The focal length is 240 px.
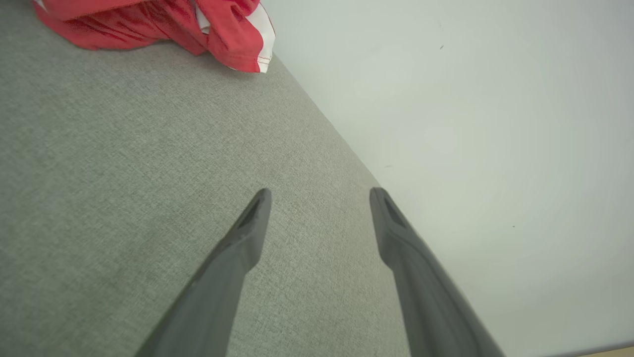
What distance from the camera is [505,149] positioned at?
1.984ft

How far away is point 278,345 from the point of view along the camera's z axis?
177 millimetres

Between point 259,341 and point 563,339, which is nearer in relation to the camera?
point 259,341

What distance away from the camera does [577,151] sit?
57.0 centimetres

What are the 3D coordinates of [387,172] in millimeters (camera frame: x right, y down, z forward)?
(202, -51, 700)

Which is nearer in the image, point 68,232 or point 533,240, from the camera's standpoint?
point 68,232

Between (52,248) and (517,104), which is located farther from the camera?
(517,104)

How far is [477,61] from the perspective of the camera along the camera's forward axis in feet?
1.70

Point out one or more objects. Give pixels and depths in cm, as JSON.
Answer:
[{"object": "garment", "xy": [149, 23], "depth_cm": 18.2}]

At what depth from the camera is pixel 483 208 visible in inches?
27.72

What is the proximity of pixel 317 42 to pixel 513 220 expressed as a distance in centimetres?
74.9

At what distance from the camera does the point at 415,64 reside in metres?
0.55

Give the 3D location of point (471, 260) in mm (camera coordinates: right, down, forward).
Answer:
(526, 240, 812)

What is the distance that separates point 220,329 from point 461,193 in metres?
0.77

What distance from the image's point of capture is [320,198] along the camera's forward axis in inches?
11.25

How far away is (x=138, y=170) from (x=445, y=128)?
0.65 meters

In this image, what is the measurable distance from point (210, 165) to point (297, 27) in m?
0.50

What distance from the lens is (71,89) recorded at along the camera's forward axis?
0.14 meters
